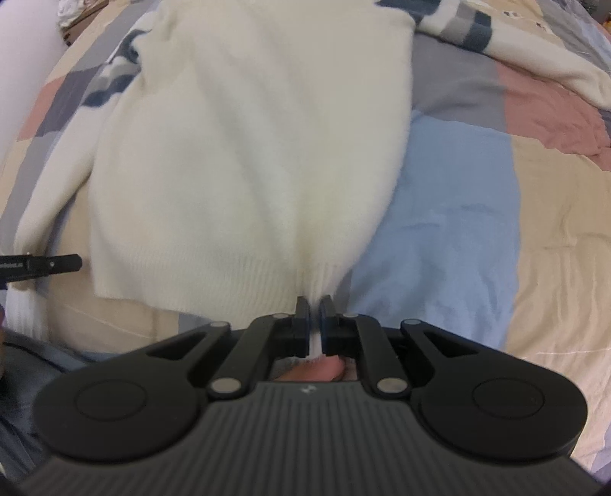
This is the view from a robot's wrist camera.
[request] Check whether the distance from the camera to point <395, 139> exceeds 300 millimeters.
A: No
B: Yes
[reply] A
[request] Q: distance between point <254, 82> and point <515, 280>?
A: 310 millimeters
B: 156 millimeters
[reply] A
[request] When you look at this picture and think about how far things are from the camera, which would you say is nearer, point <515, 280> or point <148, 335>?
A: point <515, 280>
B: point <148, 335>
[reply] A
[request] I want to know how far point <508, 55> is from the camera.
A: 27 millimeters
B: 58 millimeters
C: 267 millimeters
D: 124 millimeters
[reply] C
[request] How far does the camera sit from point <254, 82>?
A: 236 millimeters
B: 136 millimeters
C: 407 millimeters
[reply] A
